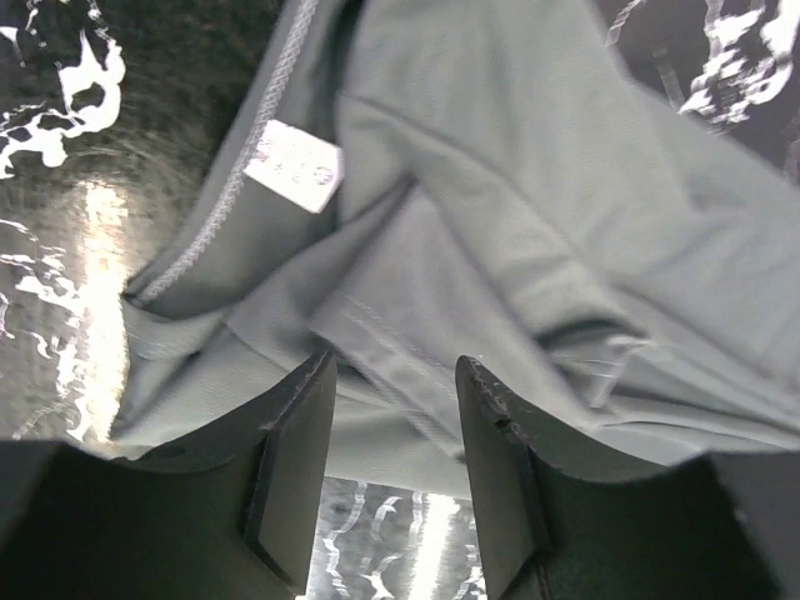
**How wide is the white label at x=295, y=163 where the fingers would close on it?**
Best guess: 0.031 metres.

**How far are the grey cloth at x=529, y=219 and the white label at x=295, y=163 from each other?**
The distance is about 0.103 metres.

